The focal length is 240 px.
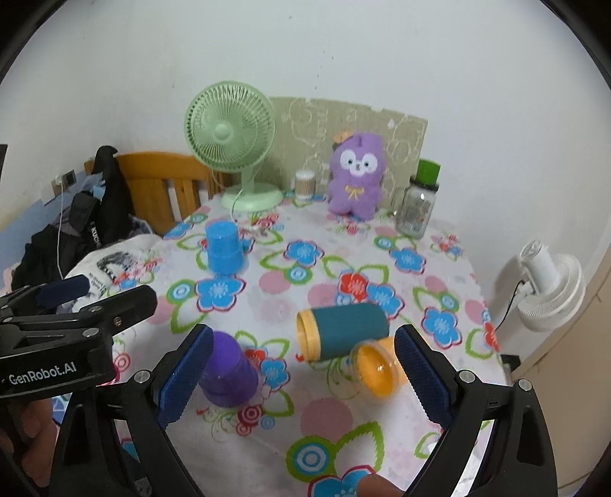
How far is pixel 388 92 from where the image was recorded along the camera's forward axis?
1.495 ft

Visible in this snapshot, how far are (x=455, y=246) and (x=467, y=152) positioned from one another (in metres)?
0.270

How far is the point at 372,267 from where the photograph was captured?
1.428 feet

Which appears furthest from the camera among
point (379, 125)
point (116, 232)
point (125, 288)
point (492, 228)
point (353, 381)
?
point (116, 232)

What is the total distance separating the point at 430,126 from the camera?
0.475 m

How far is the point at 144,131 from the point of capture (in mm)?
656

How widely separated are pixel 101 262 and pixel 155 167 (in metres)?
0.424

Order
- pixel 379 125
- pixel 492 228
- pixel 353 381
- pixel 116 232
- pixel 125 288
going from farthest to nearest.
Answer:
pixel 116 232 → pixel 492 228 → pixel 379 125 → pixel 125 288 → pixel 353 381

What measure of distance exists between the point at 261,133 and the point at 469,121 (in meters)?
0.541

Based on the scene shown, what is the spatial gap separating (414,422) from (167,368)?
27.7 centimetres

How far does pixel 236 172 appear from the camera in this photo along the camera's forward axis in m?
0.712

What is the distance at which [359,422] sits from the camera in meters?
0.218

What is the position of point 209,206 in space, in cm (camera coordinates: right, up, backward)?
(-25.9, 15.1, -59.7)

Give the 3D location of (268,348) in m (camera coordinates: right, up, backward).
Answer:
(-0.046, -0.113, -0.292)

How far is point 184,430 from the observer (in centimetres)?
18.9

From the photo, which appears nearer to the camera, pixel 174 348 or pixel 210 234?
pixel 174 348

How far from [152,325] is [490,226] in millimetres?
895

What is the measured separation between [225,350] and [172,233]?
1.323 feet

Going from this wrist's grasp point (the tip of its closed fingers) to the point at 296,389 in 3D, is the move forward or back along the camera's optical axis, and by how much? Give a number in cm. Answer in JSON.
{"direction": "forward", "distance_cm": 12.1}

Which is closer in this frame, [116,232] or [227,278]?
[227,278]

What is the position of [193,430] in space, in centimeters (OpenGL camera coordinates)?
(-12.4, -18.9, -19.2)

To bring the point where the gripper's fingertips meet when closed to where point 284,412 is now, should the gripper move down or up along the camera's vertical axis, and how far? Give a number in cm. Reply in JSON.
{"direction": "down", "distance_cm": 13.3}

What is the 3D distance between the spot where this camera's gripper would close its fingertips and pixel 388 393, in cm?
16.4

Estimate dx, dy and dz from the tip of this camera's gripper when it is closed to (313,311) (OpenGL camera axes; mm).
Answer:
(10, -23, -148)

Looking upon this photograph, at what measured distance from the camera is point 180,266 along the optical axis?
40.3cm

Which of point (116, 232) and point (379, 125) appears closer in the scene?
point (379, 125)

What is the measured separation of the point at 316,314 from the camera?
27.4cm
